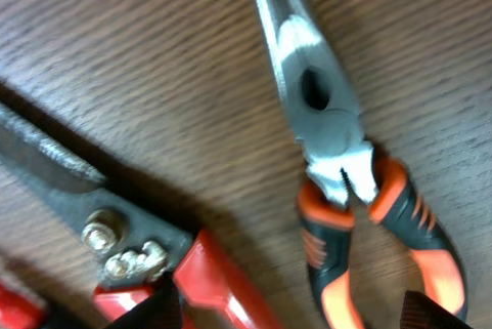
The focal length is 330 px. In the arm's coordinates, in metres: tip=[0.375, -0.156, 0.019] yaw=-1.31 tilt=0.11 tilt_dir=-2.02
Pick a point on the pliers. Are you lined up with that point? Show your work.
Pliers: pixel (315, 91)
Where the gripper would land: (283, 238)
Gap right in the image ≈ 0.007 m
Gap up in the image ≈ 0.055 m
Image right, in the arm's axes = (cos(yaw), sin(yaw)) = (cos(-1.31), sin(-1.31)) = (0.258, -0.966)
Image up, in the arm's axes = (-sin(yaw), cos(yaw)) = (0.966, 0.258)
Move = gap right · image right + gap up · image up = 0.007 · (0.258, -0.966) + 0.055 · (0.966, 0.258) = (0.055, 0.007) m
Target = tip + move = (0.375, -0.156) + (0.055, 0.007) = (0.430, -0.149) m
Length of the move = √(0.055² + 0.007²) = 0.055 m
Lined up (within 0.02 m)? 0.055 ≥ 0.02, so no
